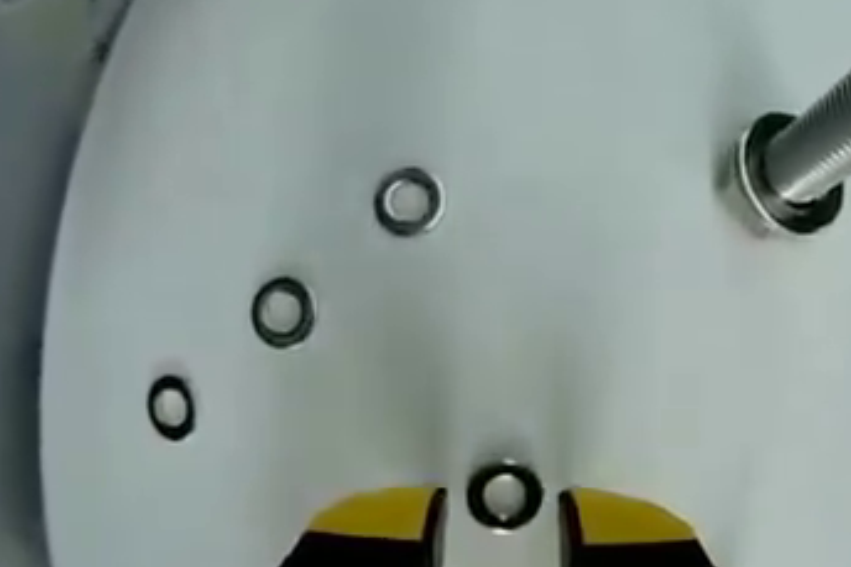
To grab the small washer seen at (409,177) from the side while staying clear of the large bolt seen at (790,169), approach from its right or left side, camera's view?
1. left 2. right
1. left

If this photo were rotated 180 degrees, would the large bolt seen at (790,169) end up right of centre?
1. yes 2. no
2. no

